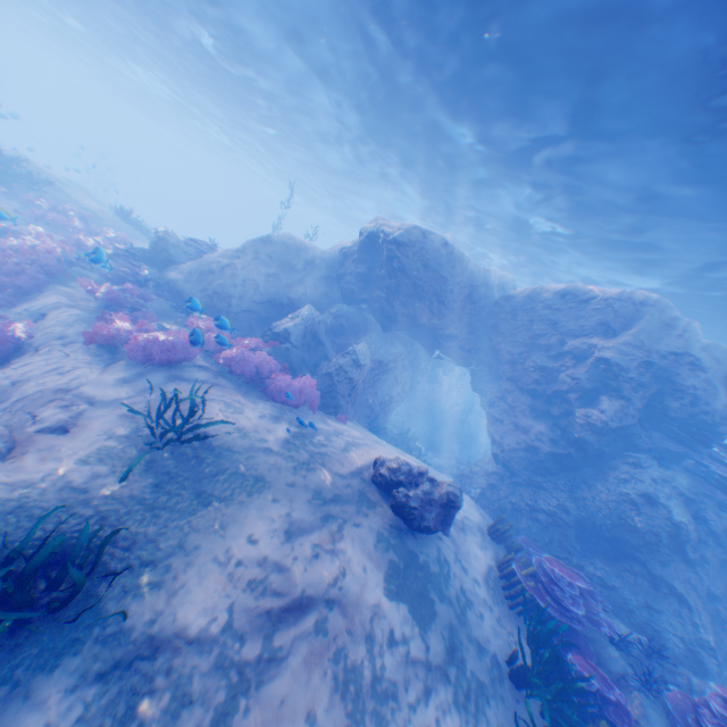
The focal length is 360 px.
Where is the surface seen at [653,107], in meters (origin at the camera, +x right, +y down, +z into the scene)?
(6.86, -6.05, 8.59)

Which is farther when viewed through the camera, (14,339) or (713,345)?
(713,345)

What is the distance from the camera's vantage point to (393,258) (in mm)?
12797

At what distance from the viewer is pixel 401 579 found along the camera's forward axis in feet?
19.8

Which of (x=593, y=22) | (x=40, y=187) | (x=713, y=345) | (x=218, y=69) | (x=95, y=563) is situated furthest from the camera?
(x=218, y=69)

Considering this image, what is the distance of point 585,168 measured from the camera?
471 inches

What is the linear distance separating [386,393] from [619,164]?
34.9 ft

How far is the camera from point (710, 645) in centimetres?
869

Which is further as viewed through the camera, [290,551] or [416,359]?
[416,359]

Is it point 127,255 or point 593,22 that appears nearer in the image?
point 593,22

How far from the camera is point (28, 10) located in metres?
32.2

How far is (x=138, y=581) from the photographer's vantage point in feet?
15.0

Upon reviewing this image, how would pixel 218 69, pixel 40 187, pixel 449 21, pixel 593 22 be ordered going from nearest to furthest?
pixel 593 22 → pixel 449 21 → pixel 40 187 → pixel 218 69

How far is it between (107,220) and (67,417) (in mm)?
18114

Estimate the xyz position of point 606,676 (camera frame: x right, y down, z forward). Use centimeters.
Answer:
(447, 577, 671)

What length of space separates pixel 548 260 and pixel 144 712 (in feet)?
79.1

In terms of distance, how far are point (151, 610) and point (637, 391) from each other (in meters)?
12.6

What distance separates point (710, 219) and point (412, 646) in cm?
1423

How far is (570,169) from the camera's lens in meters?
12.4

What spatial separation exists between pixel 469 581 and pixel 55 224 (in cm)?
2166

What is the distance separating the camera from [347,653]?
191 inches

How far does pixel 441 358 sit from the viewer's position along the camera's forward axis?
51.9ft

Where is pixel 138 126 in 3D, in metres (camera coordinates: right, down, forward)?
(-45.75, -48.05, 73.75)
